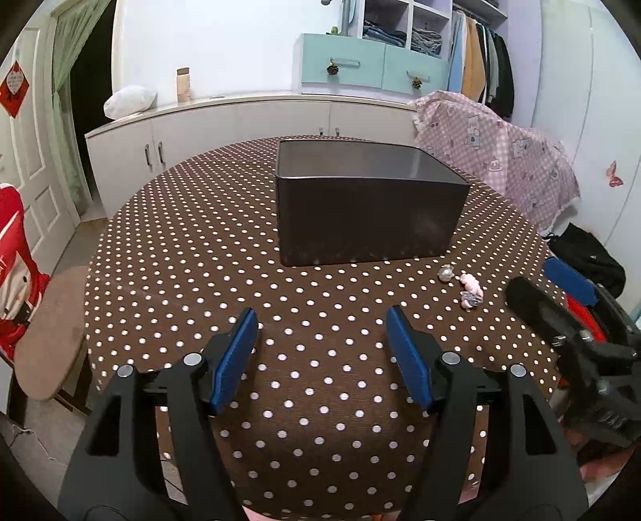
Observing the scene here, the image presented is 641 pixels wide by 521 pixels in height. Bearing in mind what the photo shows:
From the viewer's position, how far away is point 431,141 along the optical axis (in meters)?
0.967

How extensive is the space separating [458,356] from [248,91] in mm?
1447

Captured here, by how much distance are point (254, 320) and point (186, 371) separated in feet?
0.165

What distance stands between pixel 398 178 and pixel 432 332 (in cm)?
9.7

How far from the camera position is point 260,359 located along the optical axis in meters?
0.117

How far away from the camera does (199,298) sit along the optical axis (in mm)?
145

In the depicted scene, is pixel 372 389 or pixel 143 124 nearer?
pixel 372 389

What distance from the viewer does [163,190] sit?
0.267 meters

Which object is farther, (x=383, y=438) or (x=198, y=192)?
(x=198, y=192)

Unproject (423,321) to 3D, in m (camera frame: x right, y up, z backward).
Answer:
(0.064, -0.046, -0.143)

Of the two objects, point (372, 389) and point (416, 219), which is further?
point (416, 219)

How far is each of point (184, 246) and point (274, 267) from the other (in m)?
0.082

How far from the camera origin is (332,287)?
0.530 ft

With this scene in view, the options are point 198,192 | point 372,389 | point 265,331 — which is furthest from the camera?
point 198,192

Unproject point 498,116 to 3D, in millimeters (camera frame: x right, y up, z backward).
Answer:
(937, 700, -932)

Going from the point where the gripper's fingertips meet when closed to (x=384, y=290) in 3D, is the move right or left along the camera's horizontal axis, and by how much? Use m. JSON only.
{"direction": "right", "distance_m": 0.042}

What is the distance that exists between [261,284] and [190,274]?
55mm

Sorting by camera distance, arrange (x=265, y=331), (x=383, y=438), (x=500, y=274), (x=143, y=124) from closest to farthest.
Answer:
(x=383, y=438)
(x=265, y=331)
(x=500, y=274)
(x=143, y=124)

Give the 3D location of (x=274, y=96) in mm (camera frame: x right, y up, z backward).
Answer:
(-183, 581, -812)

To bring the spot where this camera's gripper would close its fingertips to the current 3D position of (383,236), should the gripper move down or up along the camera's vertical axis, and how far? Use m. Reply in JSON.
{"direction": "up", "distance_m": 0.043}

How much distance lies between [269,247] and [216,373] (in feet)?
0.421

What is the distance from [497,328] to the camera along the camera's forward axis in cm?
13.7

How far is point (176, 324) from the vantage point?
0.414 ft

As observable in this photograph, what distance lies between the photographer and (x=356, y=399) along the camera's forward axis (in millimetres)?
104

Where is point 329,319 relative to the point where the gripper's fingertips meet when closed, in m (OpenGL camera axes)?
(0.004, -0.007, -0.011)

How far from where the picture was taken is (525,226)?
0.836 ft

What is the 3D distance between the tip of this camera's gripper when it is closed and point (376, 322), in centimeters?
3.5
